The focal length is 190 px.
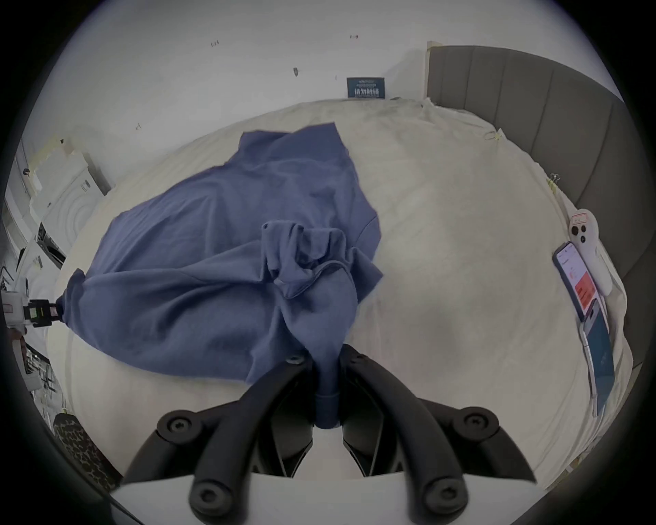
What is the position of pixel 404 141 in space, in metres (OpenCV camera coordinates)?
(0.136, -0.218, 0.288)

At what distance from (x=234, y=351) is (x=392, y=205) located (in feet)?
0.689

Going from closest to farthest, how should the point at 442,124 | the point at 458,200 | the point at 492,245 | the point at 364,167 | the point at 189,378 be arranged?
the point at 189,378
the point at 492,245
the point at 458,200
the point at 364,167
the point at 442,124

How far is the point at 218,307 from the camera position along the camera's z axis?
155 millimetres

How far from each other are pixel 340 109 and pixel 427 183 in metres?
0.483

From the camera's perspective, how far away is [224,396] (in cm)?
12.4

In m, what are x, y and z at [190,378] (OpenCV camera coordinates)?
(-0.131, 0.110, 0.132)

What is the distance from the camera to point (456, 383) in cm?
10.4

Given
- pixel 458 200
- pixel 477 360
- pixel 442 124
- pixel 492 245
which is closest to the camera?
pixel 477 360

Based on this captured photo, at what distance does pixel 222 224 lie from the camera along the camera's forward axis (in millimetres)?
211

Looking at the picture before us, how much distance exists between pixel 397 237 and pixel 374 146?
0.675 ft

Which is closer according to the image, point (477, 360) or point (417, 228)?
point (477, 360)

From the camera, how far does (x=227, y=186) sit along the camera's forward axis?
0.823 feet

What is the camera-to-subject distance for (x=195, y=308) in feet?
0.512

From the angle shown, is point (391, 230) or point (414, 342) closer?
point (414, 342)

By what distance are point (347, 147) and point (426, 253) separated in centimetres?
23.5

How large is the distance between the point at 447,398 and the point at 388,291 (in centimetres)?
9.7

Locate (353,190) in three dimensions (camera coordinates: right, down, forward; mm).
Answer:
(28, -81, 206)

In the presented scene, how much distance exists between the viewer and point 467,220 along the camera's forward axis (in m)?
0.176

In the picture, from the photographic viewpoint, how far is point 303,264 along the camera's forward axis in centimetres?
14.2

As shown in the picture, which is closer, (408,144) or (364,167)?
(364,167)

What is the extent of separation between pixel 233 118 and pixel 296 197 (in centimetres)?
92.8

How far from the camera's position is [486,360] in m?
0.106
